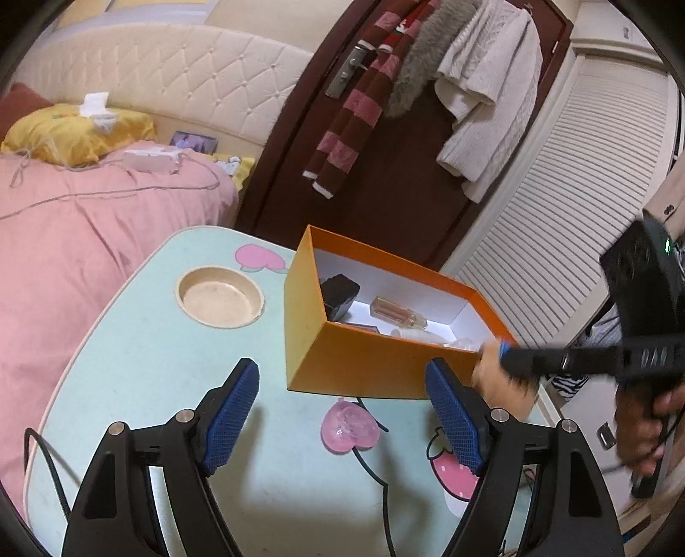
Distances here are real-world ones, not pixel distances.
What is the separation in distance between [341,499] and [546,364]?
139mm

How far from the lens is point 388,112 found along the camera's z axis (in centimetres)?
62.1

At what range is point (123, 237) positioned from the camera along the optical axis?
270mm

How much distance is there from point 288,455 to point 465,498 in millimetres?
138

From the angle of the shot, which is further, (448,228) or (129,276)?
(448,228)

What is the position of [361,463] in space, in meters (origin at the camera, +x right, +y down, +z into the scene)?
(0.012, 0.108, 0.140)

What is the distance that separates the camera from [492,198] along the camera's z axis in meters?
0.84

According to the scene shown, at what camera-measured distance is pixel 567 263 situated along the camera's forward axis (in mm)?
546

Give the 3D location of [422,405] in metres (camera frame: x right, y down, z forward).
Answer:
(0.069, 0.098, 0.205)

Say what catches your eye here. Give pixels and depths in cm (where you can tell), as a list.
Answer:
- clear bottle [398, 317]
- mint table [150, 364]: 12.4 cm
- pink-covered bed [64, 240]
- orange box [364, 364]: 16.3 cm
- dark door [385, 193]: 82.6 cm

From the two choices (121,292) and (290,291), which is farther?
(290,291)

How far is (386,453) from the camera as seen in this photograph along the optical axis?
154 mm

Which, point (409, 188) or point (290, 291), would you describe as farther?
point (409, 188)

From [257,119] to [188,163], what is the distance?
253 millimetres

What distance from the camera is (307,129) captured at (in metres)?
0.68

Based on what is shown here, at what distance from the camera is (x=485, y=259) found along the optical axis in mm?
854

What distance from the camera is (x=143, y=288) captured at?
0.531 ft

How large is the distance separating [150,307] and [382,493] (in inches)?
7.87
